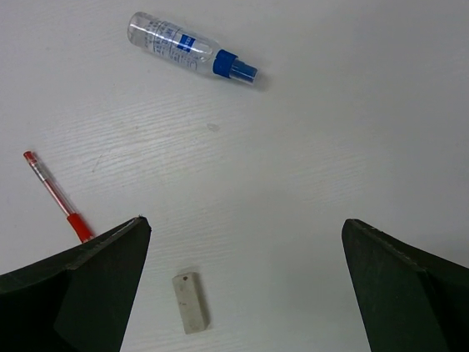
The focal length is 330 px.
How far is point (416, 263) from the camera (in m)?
0.089
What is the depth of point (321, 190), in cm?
30.0
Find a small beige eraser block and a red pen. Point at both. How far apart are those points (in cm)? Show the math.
Small beige eraser block: at (186, 284), depth ≈ 30.4 cm
Red pen: at (82, 230), depth ≈ 32.4 cm
Difference across the image ≈ 11.6 cm
Depth difference = 32.4 - 30.4 = 2.0 cm
Distance = √(difference across the image² + depth difference²) = √(11.6² + 2.0²) = 11.8 cm
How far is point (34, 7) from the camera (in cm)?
34.7
